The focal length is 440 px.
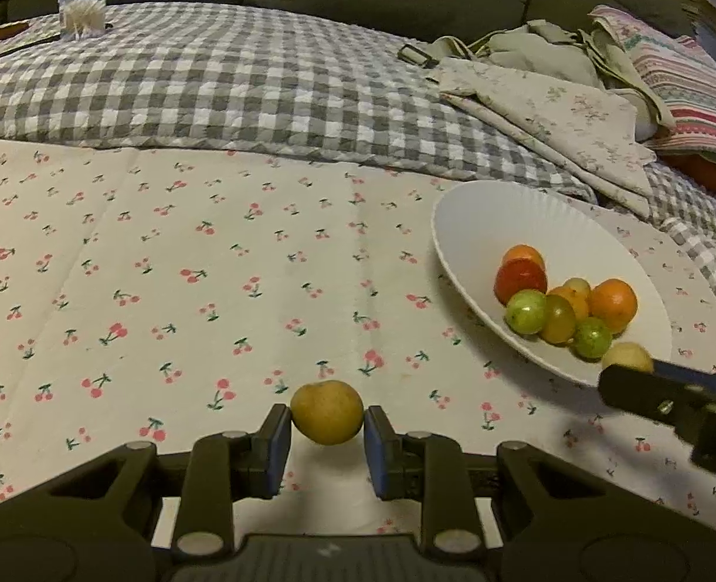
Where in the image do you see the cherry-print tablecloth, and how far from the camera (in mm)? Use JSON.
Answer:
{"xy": [128, 281], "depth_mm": 254}

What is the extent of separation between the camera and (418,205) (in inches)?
14.88

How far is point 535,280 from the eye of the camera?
10.79 inches

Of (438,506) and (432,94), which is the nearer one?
(438,506)

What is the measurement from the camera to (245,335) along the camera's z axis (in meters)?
0.245

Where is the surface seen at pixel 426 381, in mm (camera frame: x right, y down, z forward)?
(40, 53, 251)

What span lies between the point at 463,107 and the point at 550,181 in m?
0.124

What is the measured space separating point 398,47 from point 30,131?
57.8cm

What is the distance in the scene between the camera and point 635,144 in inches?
20.21

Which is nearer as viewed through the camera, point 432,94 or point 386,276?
point 386,276

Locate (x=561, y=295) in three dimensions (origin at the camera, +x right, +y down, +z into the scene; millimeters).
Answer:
(146, 2, 289)

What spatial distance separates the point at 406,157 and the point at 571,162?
0.214m

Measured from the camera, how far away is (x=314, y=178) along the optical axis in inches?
14.59

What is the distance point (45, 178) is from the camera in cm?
31.1

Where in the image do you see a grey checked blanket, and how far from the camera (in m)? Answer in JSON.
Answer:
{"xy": [228, 76], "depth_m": 0.380}

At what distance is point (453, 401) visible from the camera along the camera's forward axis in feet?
0.805

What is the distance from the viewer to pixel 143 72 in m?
0.359

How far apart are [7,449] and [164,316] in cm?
12.3

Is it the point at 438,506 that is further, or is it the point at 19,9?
the point at 19,9
